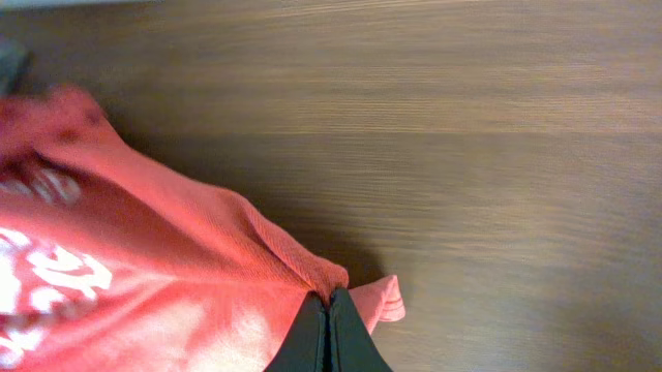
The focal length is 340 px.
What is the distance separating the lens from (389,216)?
28.6 cm

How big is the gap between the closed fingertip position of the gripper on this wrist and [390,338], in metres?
0.20

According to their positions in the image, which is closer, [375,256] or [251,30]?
[375,256]

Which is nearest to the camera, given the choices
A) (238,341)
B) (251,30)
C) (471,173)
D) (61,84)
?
(238,341)

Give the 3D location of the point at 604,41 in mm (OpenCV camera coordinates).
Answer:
(230, -122, 280)

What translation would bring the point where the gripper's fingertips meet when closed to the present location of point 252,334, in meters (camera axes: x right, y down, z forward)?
(-0.059, 0.079, 0.161)

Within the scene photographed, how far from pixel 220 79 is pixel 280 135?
0.09m

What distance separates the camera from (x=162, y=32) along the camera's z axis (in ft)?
1.14

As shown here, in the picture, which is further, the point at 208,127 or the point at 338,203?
the point at 208,127

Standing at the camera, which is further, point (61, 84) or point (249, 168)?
point (61, 84)

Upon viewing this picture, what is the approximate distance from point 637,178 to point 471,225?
5.23 inches

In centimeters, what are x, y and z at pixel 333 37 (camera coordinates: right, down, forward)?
(0.2, -14.2, 31.8)

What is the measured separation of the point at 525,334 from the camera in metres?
0.26

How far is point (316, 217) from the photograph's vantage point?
0.969 feet

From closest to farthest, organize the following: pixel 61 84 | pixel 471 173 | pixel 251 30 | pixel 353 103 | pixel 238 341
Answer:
pixel 238 341 < pixel 471 173 < pixel 353 103 < pixel 251 30 < pixel 61 84

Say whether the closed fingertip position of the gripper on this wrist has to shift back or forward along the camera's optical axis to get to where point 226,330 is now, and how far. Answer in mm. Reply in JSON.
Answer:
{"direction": "forward", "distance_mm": 166}

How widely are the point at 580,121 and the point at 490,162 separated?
80 mm

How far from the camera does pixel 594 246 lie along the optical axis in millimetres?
259

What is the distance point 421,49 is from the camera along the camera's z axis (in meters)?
0.30

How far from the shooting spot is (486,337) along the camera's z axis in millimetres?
261

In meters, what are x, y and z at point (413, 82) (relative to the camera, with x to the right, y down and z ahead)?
(0.073, -0.094, 0.300)

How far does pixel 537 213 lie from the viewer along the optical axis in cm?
26.9

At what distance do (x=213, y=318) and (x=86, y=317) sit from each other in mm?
110

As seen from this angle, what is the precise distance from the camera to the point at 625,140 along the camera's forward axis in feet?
0.88

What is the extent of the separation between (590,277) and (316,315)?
275mm

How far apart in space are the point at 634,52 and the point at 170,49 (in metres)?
0.42

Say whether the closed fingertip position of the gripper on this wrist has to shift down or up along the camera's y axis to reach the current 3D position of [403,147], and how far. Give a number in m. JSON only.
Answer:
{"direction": "up", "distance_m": 0.068}
